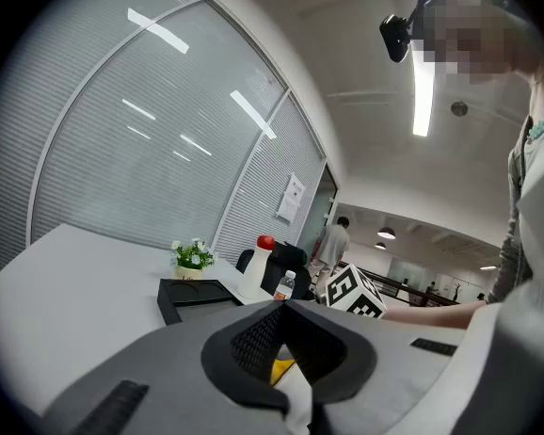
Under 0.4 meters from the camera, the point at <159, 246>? no
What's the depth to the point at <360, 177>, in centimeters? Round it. 262 centimeters
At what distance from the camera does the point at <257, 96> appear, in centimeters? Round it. 95 centimeters
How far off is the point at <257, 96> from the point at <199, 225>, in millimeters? 1072 millimeters
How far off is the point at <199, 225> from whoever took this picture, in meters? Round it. 0.89 meters
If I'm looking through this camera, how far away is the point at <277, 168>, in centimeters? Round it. 130 centimeters
